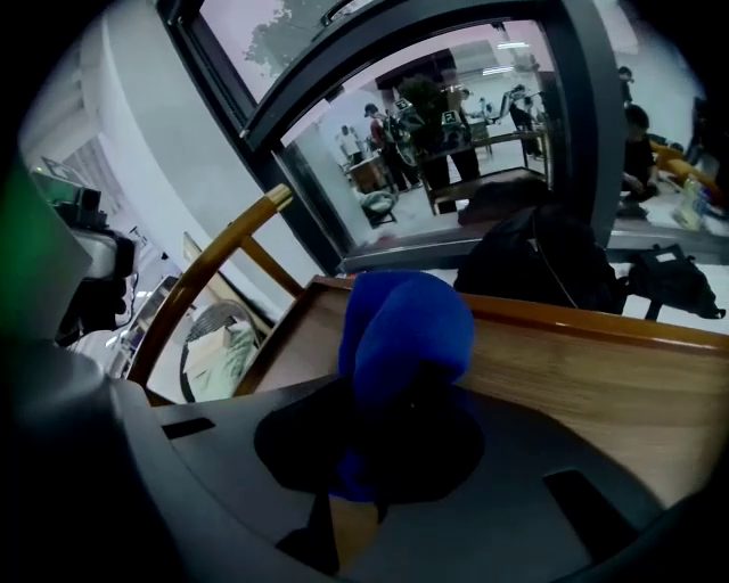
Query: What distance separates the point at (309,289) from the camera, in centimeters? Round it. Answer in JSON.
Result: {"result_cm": 23}
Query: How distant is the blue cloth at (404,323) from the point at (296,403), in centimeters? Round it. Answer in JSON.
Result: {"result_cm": 6}
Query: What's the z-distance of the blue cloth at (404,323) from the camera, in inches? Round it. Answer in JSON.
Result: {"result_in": 3}
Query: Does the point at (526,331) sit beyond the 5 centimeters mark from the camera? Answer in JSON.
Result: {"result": true}
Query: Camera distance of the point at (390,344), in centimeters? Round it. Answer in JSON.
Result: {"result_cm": 8}
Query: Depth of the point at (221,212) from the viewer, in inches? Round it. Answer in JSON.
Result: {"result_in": 16}
